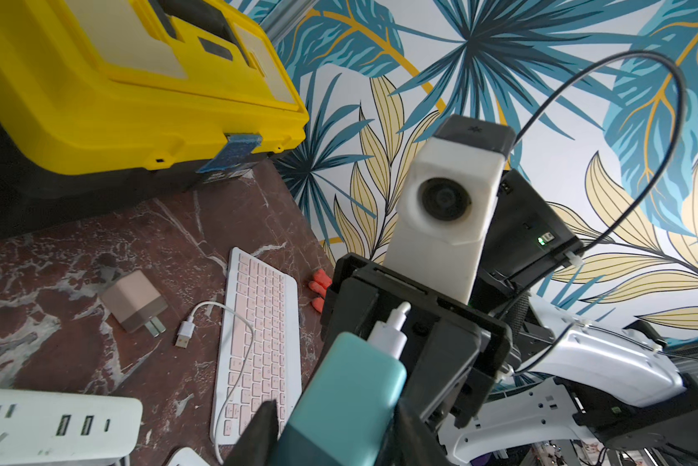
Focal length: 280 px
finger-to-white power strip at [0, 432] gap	230 millimeters.
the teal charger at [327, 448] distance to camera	77 millimeters.
